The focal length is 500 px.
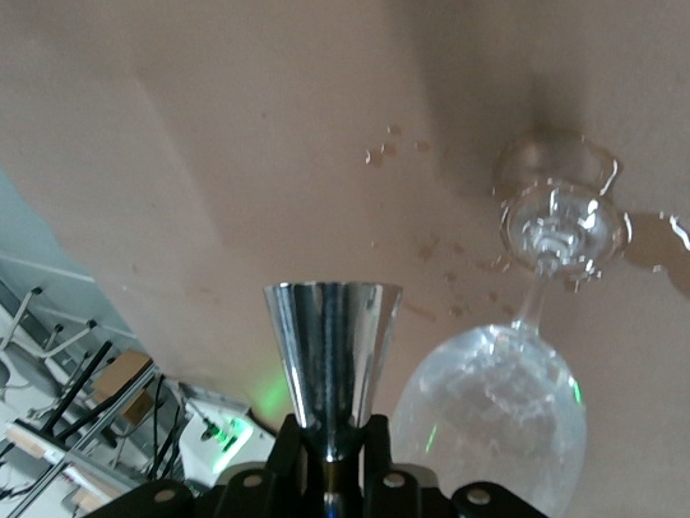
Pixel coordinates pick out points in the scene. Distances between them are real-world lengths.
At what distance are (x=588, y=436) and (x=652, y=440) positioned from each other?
4.8 centimetres

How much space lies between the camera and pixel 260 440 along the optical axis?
29.22 inches

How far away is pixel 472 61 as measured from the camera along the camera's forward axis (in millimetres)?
252

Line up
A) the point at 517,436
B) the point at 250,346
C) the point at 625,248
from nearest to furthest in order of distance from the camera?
the point at 517,436 < the point at 625,248 < the point at 250,346

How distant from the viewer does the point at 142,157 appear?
45.0cm

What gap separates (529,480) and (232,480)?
4.84 inches

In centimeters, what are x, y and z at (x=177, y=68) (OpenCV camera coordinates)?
(-11.8, -13.5, 35.9)

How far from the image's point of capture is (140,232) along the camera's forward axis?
0.542 meters

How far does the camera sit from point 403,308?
407 mm

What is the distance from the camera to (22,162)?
0.571 m

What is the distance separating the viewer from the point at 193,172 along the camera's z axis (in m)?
0.429

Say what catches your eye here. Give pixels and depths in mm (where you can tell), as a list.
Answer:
- jigger (332, 329): 131 mm
- glass (496, 410)

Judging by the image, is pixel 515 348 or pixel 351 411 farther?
pixel 515 348

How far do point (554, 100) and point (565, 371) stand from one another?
0.134 meters

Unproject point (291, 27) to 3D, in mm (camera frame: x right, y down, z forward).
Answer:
(-31, -134, 292)

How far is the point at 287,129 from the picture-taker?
1.132 feet

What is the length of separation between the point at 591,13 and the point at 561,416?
17.3 cm
